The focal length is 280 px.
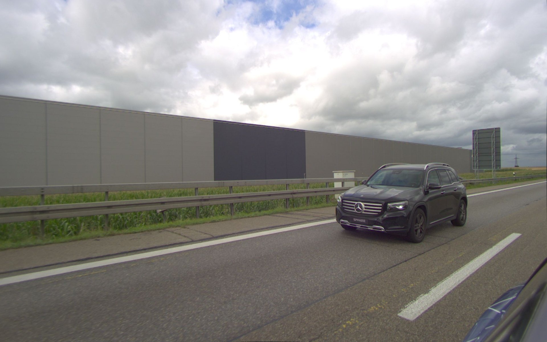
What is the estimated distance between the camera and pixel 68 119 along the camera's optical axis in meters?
46.8

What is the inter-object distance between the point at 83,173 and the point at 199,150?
21.5 m

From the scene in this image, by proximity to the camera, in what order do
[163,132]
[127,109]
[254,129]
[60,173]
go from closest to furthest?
1. [60,173]
2. [127,109]
3. [163,132]
4. [254,129]

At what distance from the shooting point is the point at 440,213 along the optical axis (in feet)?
21.6

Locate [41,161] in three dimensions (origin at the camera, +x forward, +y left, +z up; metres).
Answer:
(44.44, 35.90, 0.91)

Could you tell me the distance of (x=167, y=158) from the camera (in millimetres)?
56858

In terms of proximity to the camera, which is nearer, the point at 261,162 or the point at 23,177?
the point at 23,177

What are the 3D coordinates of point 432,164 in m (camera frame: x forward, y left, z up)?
(7.15, -4.12, 0.09)

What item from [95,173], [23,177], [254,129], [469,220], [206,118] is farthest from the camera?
[254,129]

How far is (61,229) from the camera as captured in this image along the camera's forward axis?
37.1ft

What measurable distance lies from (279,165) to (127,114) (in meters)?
38.1

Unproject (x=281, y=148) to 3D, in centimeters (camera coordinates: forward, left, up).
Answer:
(7605, -317, 486)

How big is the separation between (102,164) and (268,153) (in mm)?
37372

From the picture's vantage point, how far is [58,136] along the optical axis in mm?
45831

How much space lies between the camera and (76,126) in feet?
156

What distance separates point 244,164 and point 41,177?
125 feet

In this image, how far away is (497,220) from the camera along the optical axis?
8.26m

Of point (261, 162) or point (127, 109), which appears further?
point (261, 162)

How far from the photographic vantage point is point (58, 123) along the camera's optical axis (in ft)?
151

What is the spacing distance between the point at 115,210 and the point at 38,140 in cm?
4943

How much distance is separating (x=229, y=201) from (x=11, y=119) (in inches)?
1985

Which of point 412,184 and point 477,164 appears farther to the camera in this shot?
point 477,164

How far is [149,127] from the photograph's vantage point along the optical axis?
180 ft
